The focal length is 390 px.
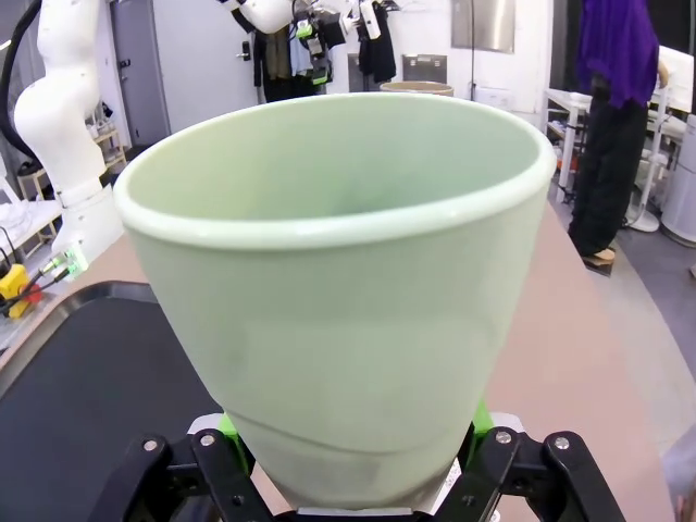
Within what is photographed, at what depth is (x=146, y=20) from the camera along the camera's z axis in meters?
3.178

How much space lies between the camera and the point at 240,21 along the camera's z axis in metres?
0.699

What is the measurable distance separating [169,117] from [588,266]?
13.531ft

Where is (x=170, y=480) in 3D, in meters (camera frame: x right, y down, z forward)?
(-0.048, 0.055, 0.088)

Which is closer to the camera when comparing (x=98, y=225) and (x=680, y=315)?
(x=98, y=225)

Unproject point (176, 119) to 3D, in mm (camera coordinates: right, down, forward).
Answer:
(-1896, -1697, 3764)

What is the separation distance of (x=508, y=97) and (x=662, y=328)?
272.5cm

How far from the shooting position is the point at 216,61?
339.5 cm

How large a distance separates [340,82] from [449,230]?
12.913 ft

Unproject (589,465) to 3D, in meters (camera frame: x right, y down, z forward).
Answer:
(0.060, 0.048, 0.079)

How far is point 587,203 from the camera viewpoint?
5.849ft

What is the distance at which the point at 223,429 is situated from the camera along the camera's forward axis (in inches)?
4.11

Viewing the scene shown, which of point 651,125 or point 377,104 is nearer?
point 377,104

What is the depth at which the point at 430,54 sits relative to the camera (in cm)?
320.1

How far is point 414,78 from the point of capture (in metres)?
3.365

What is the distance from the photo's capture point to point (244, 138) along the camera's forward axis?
103 mm

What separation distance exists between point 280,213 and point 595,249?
218.1 centimetres

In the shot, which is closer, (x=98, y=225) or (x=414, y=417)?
(x=414, y=417)

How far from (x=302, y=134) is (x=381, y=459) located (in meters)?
0.090

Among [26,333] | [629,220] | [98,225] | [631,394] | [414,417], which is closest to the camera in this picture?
[414,417]

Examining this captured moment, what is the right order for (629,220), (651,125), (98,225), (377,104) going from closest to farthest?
(377,104), (98,225), (651,125), (629,220)

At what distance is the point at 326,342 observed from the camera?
0.186 ft

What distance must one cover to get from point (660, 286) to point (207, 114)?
4.175 m
